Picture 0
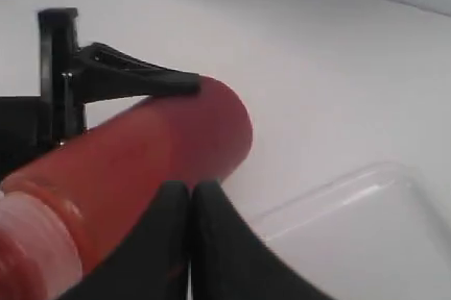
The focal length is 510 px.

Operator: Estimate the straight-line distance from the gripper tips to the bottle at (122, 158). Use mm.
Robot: roughly 119 millimeters
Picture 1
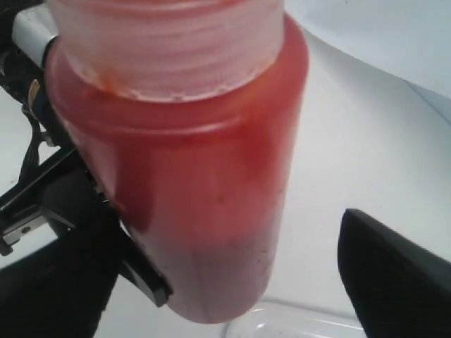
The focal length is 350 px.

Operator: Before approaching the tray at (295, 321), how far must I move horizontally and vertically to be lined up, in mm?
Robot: Jog 59 millimeters right and 160 millimeters down.
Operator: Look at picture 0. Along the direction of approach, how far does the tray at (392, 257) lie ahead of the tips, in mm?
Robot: 190 millimeters ahead.
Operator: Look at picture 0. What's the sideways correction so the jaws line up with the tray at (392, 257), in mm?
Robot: Estimate: 143 millimeters right.
